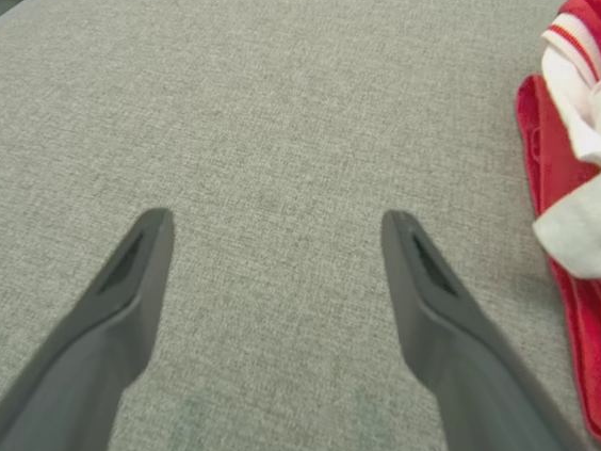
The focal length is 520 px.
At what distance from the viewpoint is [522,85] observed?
0.222 meters

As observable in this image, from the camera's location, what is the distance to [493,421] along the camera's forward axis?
0.221ft

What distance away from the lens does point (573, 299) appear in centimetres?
16.5

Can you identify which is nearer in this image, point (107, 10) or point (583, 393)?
point (583, 393)

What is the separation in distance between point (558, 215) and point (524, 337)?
39 mm

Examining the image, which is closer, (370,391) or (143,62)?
(370,391)

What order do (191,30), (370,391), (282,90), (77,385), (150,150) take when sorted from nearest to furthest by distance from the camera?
1. (77,385)
2. (370,391)
3. (150,150)
4. (282,90)
5. (191,30)

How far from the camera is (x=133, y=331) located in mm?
81

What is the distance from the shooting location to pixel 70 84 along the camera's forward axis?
228 mm

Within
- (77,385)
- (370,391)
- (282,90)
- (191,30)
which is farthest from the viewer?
(191,30)

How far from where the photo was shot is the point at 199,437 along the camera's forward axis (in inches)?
5.61

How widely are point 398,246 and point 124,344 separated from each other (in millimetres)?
50

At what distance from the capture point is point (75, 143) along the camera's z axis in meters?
0.203

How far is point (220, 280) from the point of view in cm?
16.8

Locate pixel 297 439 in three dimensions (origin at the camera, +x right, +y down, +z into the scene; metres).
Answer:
(-0.001, 0.057, 0.143)

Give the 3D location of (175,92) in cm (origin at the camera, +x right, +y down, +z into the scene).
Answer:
(-5.5, -6.0, 22.4)

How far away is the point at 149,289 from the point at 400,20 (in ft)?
0.752

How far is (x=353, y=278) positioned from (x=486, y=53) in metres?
0.146

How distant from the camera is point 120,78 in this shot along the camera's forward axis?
230mm

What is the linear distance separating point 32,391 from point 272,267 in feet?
0.354

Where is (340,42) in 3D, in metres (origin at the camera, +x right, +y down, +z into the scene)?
(0.020, -0.091, 0.252)

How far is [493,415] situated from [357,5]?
0.829ft
